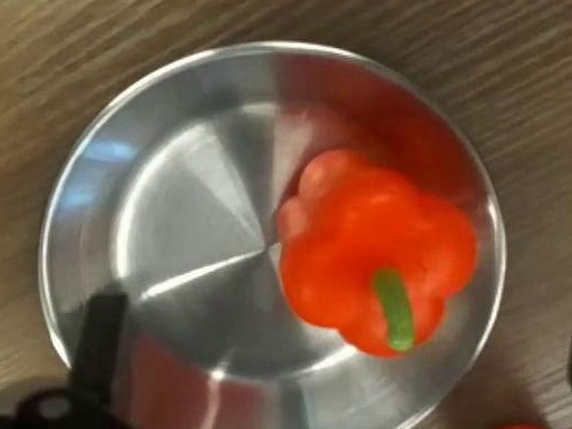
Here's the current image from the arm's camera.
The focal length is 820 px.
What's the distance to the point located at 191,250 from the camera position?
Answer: approx. 269 mm
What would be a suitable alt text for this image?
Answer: A red bell pepper with a green stem resting in a shiny round metal dish on a wood-grain surface.
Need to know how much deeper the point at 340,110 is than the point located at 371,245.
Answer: approx. 36 mm
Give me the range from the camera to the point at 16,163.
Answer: approx. 258 mm
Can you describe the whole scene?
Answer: A red bell pepper with a green stem sits in a round, shiny metal dish on a brown wood-grain surface. A dark object, likely part of a gripper, reaches in at the lower left, and a bit of something red shows at the bottom edge.
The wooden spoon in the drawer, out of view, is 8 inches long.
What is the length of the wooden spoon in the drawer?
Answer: 8 inches
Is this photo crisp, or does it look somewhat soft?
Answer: It looks somewhat soft, with fine detail slightly blurred.
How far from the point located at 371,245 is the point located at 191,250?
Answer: approx. 79 mm
